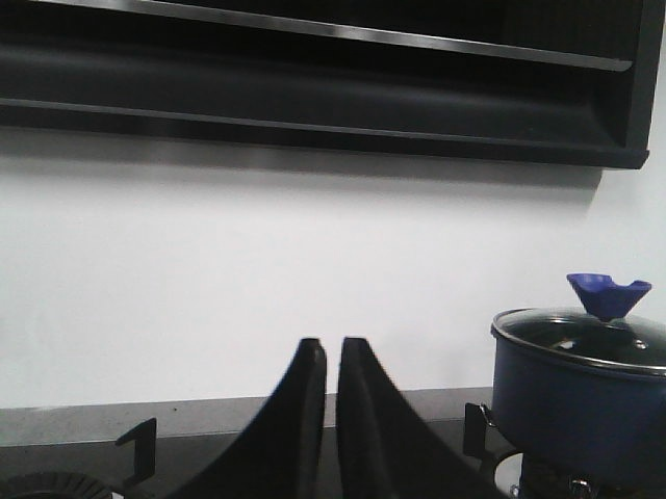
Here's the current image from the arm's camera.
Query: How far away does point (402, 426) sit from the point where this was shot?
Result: 78 millimeters
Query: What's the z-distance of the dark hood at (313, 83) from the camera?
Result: 575 millimeters
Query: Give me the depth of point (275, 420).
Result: 78 millimeters
